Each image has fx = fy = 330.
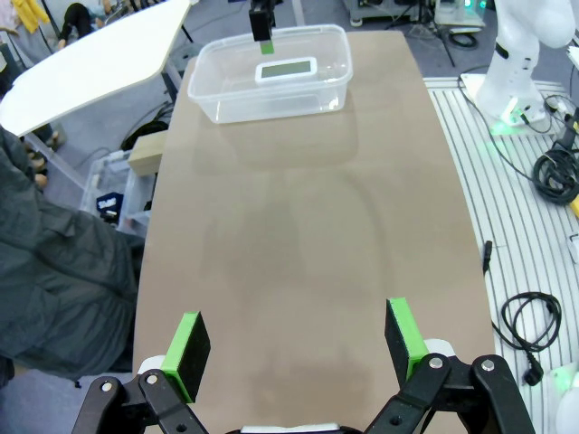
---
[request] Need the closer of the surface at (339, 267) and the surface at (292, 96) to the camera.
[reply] The surface at (339, 267)
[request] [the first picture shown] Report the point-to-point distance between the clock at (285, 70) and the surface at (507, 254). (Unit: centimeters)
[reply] 63.5 centimeters
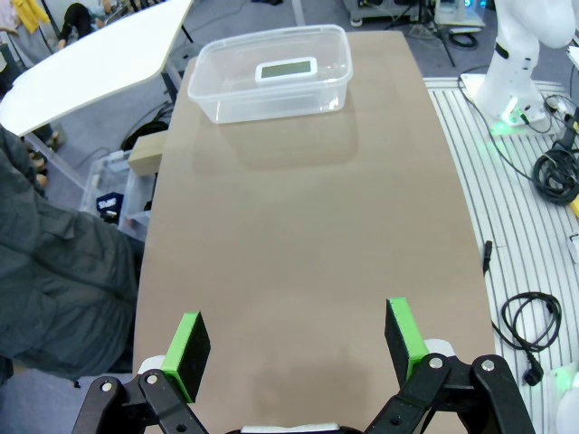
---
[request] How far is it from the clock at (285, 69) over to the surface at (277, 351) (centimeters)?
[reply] 57.2 centimeters
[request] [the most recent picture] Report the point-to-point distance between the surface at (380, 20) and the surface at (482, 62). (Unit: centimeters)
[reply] 88.7 centimeters
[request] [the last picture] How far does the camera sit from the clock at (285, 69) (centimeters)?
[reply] 67.8 centimeters
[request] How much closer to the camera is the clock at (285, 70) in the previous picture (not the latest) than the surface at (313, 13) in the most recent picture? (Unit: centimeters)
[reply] 175.0 centimeters
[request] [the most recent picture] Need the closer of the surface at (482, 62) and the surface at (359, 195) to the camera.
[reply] The surface at (359, 195)
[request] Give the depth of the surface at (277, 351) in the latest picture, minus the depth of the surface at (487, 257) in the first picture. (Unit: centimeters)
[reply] -11.3 centimeters
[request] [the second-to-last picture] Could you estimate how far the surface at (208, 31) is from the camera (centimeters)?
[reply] 254.1 centimeters
